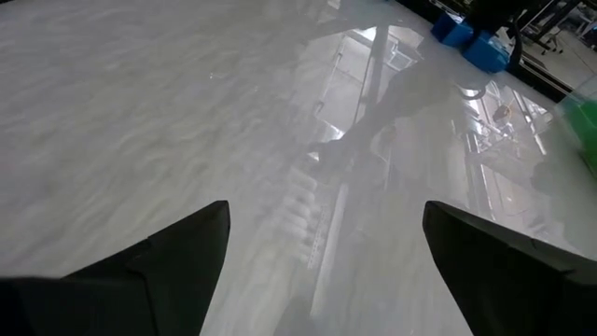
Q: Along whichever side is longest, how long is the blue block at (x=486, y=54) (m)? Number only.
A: 0.059
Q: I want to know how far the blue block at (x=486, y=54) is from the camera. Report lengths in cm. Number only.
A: 43.0
